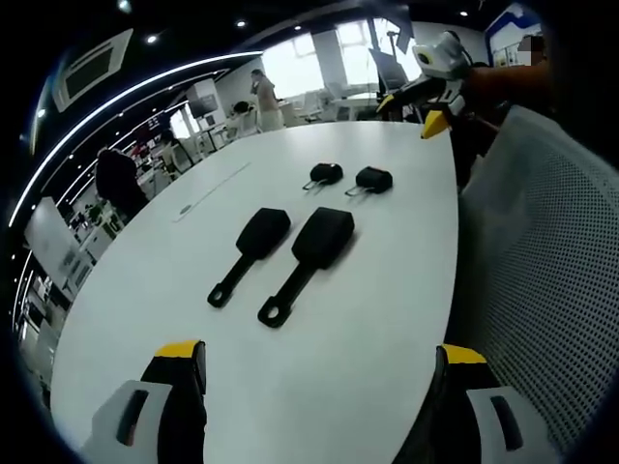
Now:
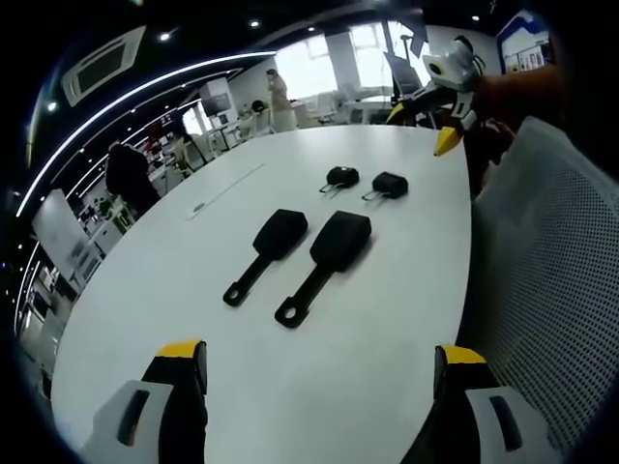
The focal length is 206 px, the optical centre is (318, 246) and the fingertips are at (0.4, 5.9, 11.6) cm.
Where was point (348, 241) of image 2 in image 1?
[331, 237]
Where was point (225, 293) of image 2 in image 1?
[210, 294]
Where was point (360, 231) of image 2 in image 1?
[342, 227]
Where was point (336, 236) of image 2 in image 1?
[318, 233]
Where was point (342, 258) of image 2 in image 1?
[325, 255]
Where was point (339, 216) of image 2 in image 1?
[321, 212]
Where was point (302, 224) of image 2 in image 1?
[284, 222]
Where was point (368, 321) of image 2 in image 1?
[353, 318]
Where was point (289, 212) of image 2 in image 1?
[271, 210]
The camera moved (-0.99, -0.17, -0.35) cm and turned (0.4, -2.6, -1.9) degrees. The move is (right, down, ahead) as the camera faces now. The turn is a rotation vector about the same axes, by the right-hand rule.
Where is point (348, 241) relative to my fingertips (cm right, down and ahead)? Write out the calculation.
Match in image 1: (331, 237)
Lens distortion: small
Corrected for the turn = (331, 237) rotated by (-0.4, 2.6, 1.9) degrees = (341, 239)
Disparity in x = 341 - 348 = -7 px, too small to triangulate
Depth by eye ~ 23.0 cm
Right of the camera ~ 3.5 cm
Down from the camera ~ -0.6 cm
Offset = (right, down, depth) - fingertips = (3.5, -0.6, 23.0) - (0.4, 5.9, 11.6) = (3.1, -6.5, 11.4) cm
Is that point where the fingertips would close? no
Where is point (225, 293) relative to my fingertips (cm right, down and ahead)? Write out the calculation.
Match in image 1: (210, 294)
Lens distortion: too large to triangulate
Depth by eye ~ 24.0 cm
Right of the camera ~ -11.8 cm
Down from the camera ~ 6.0 cm
Offset = (right, down, depth) - fingertips = (-11.8, 6.0, 24.0) - (0.4, 5.9, 11.6) = (-12.2, 0.1, 12.4) cm
Is that point where the fingertips would close? no
